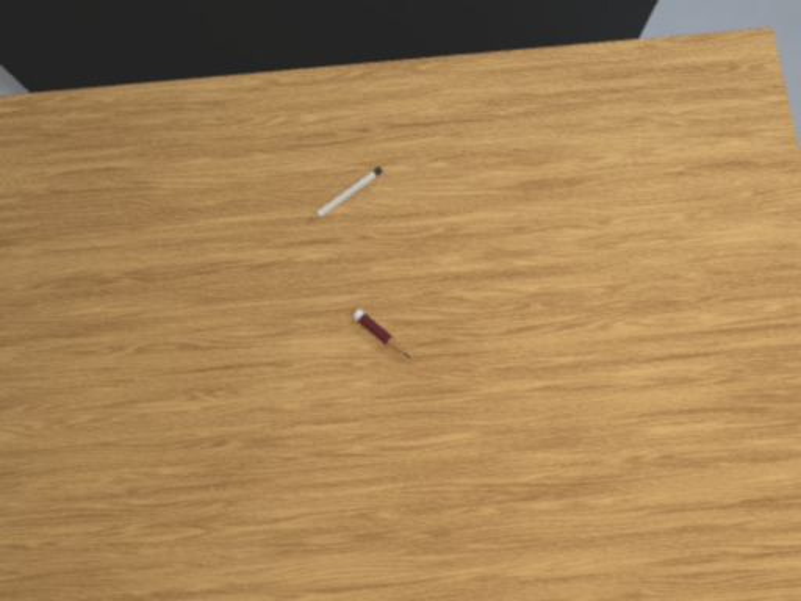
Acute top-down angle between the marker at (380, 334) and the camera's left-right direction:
40 degrees
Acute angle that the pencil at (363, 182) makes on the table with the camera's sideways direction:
37 degrees
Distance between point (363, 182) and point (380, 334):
212 mm
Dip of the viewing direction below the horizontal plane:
77 degrees
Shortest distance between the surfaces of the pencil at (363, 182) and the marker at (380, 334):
139 mm
